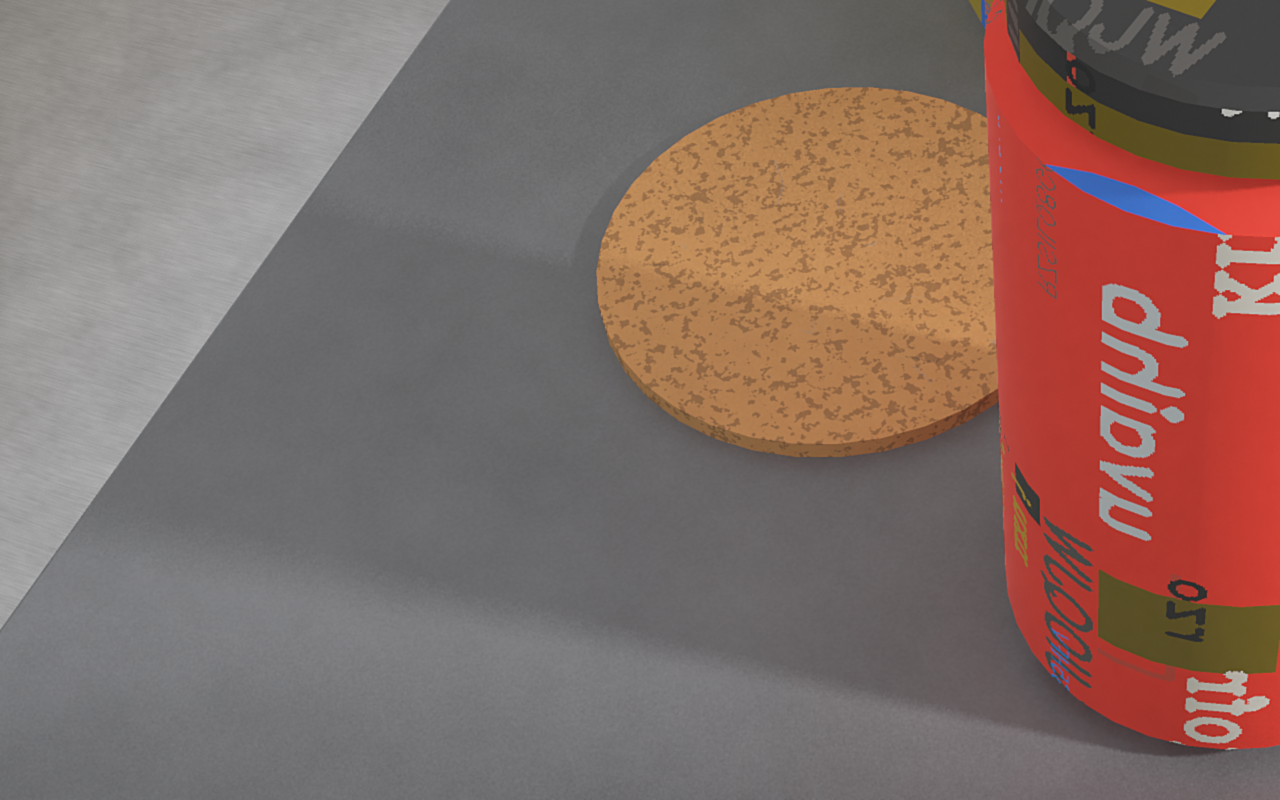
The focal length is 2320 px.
Q: How far from the camera would you say the coaster at (811, 274) is (centimetres)?
A: 45.0 cm
Q: By what amount is the surface at (980, 16) deeper than the surface at (1157, 188) (centimetres)?
A: 20.9 cm
Q: Say which is more distant from the camera: the surface at (29, 503) or the surface at (830, 588).
A: the surface at (29, 503)
Q: I need to know which of the surface at (982, 373) and the surface at (1268, 225) is farther from the camera.
A: the surface at (982, 373)
Q: Estimate the true distance between the surface at (29, 503) and the coaster at (811, 274). (Unit: centimetres)
A: 100.0 cm
Q: What's the length of the vector from the surface at (982, 373) to the surface at (1157, 188) (centimetres)?
A: 14.7 cm
Q: How much distance separates the camera from the surface at (657, 187) (centimetres)?
A: 47.1 cm
